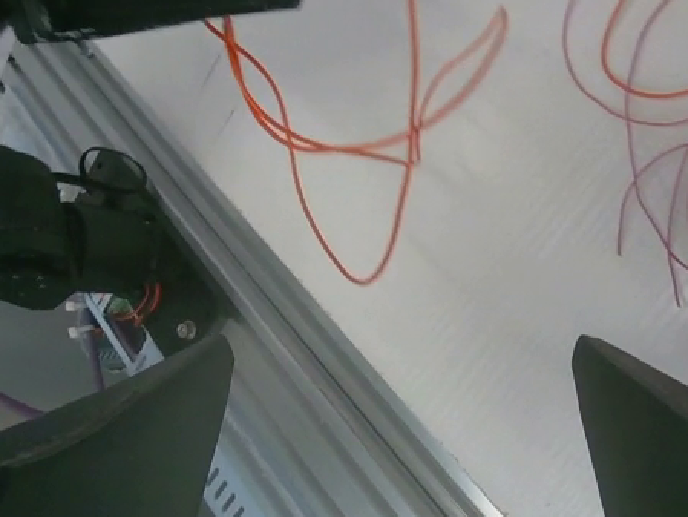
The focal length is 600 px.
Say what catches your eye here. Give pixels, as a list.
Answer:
- red wire (371,144)

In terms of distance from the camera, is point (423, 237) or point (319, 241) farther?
point (319, 241)

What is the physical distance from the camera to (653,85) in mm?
266

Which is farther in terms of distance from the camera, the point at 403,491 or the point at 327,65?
the point at 327,65

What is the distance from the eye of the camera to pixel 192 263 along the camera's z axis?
16.90 inches

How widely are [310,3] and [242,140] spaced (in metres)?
0.10

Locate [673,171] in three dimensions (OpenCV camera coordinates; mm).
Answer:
(149, -40, 258)

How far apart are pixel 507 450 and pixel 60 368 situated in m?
0.40

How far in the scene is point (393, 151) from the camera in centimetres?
34.7

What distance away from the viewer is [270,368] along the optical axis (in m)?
0.39

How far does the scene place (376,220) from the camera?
0.35m

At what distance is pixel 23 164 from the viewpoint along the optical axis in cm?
36.8

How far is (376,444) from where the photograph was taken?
340 millimetres

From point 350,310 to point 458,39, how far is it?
0.16 metres

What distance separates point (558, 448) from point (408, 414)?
0.09 m

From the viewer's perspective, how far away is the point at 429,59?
337 mm

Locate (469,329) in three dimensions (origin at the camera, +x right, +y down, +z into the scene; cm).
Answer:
(6.7, 3.6, 31.1)

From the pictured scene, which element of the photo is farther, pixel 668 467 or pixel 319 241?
pixel 319 241
